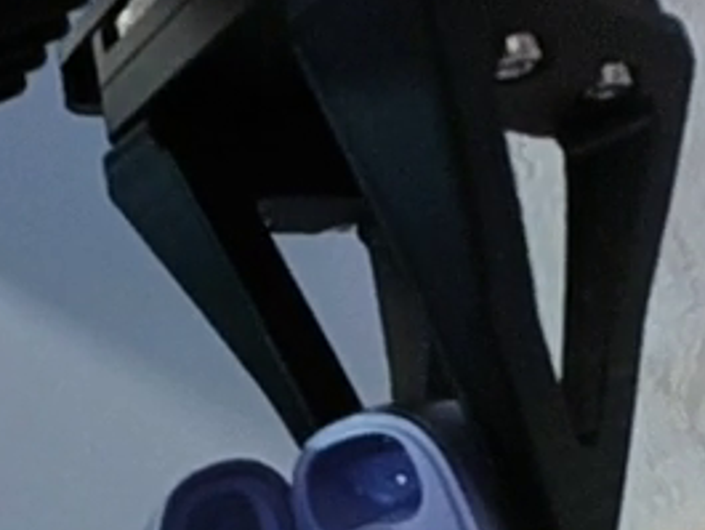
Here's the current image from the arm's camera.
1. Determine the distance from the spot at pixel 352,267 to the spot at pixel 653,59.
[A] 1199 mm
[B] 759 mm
B
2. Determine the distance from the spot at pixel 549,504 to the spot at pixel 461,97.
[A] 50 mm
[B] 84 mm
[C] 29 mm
A
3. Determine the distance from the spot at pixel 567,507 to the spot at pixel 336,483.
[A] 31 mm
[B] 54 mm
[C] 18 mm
A
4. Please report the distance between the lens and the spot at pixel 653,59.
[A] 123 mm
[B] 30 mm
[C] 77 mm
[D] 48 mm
A
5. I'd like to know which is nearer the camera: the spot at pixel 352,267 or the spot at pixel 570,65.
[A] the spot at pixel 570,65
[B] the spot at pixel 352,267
A
